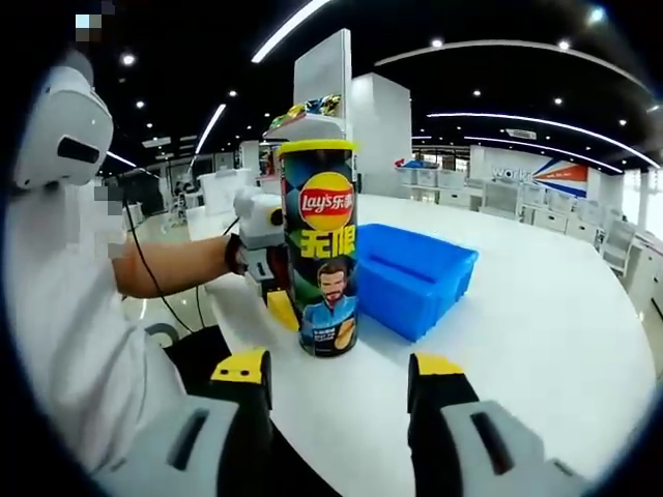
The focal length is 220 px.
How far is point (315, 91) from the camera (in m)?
1.362
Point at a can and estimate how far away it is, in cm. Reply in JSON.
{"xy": [318, 173], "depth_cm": 14.8}
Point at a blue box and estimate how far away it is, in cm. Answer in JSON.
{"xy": [412, 274], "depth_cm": 37.5}
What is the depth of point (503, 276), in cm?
34.9
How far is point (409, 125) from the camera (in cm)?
320.1
